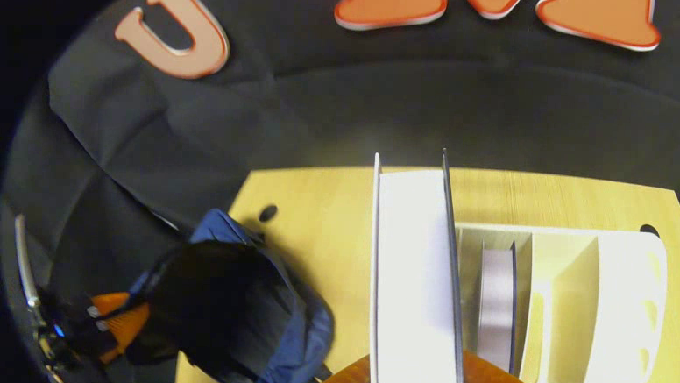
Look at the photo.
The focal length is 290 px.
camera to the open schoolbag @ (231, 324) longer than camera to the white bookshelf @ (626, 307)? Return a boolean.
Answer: true
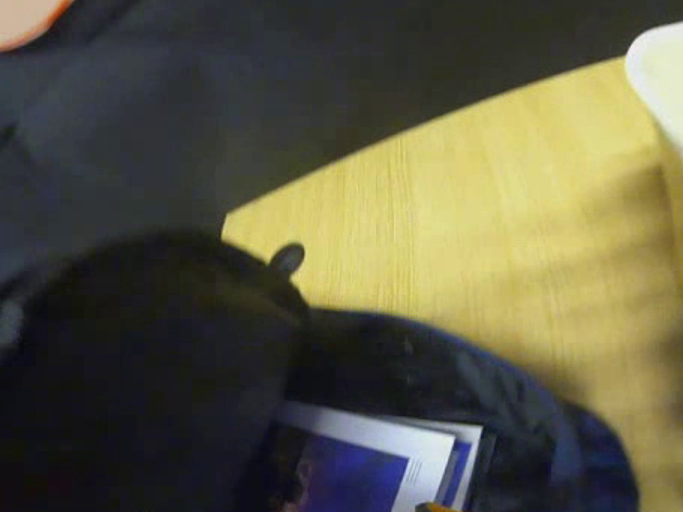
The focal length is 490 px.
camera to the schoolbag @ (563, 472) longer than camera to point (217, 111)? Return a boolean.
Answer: false
